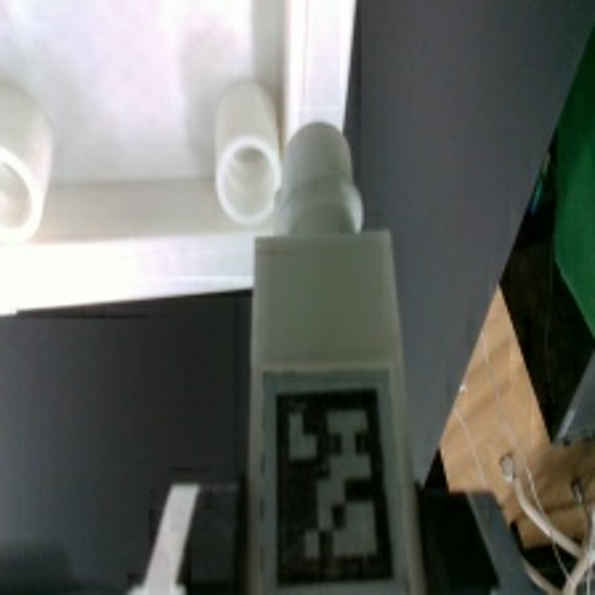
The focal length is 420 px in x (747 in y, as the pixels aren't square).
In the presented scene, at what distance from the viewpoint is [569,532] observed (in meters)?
2.36

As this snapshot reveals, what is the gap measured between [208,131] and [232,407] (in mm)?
153

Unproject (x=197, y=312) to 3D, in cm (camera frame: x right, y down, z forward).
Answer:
(-7.1, 0.7, 28.8)

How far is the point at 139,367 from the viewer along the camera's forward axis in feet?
0.99

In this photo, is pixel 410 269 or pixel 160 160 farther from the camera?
pixel 410 269

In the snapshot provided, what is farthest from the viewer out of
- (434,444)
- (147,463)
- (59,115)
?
(434,444)

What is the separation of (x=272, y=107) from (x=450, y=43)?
0.321 ft

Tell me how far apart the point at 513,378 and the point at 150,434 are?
166.1 centimetres

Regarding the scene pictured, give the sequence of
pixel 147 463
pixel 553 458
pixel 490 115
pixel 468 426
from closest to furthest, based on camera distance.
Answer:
pixel 490 115 → pixel 147 463 → pixel 468 426 → pixel 553 458

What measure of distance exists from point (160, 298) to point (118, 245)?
63 mm

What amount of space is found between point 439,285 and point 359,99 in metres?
0.12

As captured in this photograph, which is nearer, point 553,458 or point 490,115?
point 490,115

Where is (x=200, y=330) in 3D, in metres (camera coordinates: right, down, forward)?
(-0.071, 0.015, 0.296)

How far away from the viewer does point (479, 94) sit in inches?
9.60

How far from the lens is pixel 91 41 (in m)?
0.20

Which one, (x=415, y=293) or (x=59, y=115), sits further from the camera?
(x=415, y=293)

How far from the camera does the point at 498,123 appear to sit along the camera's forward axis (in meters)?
0.26

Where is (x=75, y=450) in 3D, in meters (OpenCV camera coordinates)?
(-0.179, 0.070, 0.334)

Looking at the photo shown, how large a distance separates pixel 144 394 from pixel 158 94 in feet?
0.49

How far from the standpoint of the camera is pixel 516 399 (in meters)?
1.75

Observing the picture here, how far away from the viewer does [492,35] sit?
22.8cm

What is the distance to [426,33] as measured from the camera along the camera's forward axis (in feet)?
0.73

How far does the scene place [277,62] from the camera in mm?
215
